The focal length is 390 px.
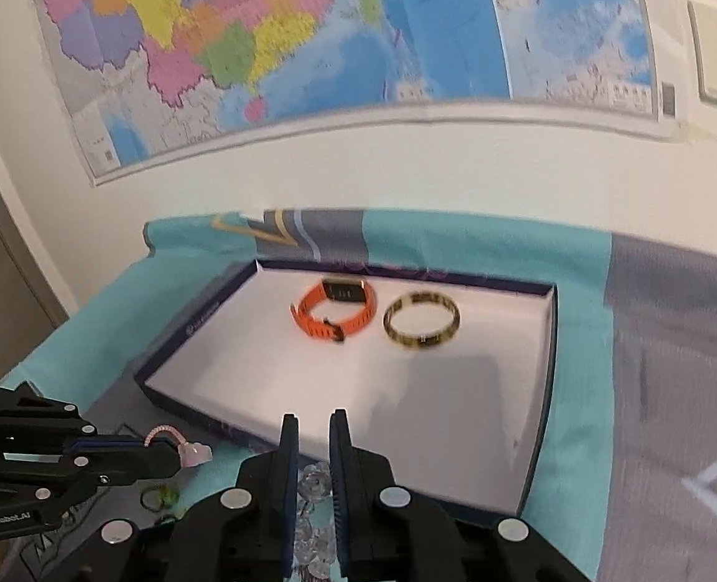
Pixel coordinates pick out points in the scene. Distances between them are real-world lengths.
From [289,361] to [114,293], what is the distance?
36.6cm

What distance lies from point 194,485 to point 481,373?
0.211m

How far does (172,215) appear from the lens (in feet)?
1.940

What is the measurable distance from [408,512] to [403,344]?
8.64 inches

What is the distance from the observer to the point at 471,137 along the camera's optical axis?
323 millimetres

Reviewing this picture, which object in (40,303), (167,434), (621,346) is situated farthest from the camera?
(40,303)

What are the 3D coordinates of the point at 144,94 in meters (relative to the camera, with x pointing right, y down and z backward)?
(-0.304, -0.306, -0.454)

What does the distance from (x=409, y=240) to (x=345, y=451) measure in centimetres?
31.4

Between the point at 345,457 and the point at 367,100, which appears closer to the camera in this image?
the point at 345,457

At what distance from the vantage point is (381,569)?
0.205 ft

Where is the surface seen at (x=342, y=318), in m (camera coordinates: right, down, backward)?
(-0.013, 0.024, -0.331)

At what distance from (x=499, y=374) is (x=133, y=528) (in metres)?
0.240

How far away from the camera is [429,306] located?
323 mm

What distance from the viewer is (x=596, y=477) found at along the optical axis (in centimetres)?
17.0

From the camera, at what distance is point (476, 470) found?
7.68 inches

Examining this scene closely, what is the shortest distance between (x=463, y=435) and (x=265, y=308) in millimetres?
230

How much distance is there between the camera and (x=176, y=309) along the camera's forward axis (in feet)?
1.349

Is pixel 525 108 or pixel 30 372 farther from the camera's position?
pixel 30 372

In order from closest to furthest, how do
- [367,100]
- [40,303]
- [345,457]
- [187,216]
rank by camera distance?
[345,457], [367,100], [187,216], [40,303]

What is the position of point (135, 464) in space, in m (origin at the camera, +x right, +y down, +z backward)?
(-0.102, 0.079, -0.141)

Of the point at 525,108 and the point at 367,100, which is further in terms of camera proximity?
the point at 367,100

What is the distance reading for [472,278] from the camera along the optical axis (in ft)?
0.991

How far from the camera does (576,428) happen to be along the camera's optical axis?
0.201 metres
